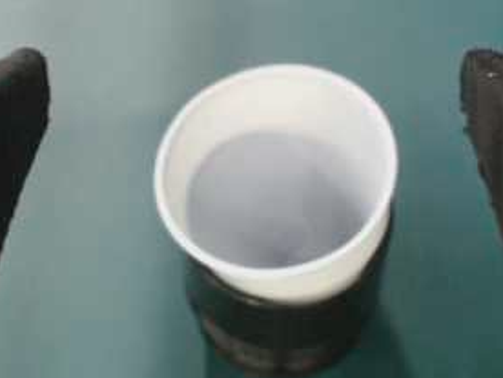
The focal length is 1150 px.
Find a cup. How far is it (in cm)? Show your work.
Location: (279, 159)
Opposite edges: (276, 66), (276, 375)
Apparent span = 375 - 66 = 309 px
True span ≈ 11.0 cm
Distance = focal length * true span / apparent span = 1150 * 11.0 / 309 = 40.9 cm
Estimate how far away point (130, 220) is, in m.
0.45
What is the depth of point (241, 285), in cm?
35.4
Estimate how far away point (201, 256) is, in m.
0.34
